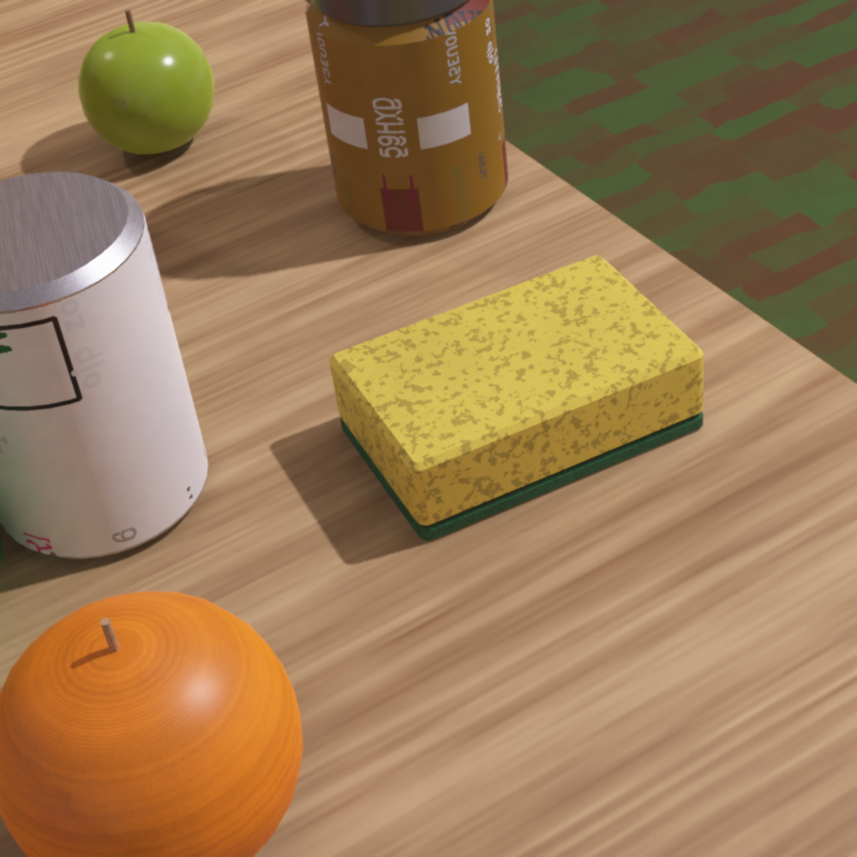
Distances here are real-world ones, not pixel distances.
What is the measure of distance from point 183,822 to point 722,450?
24.0 cm

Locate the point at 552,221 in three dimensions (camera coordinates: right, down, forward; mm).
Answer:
(51, -85, 674)

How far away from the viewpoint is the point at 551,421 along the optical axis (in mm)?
532

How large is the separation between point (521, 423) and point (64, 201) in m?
0.16

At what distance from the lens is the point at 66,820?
401mm

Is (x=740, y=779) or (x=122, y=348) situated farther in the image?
(x=122, y=348)

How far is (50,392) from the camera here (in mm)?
500

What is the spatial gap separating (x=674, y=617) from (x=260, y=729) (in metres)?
0.15

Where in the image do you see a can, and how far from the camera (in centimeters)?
[88, 374], 50.1 centimeters

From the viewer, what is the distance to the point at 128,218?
504 mm

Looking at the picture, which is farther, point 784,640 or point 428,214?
point 428,214

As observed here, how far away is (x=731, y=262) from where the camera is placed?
2.17 meters

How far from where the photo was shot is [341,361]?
0.56 m

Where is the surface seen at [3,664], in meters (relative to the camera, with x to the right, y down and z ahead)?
(-0.134, 0.074, 0.518)

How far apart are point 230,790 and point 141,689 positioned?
0.109ft

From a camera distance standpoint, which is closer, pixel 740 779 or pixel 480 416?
pixel 740 779

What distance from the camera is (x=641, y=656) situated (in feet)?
1.61

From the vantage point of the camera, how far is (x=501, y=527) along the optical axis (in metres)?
0.54
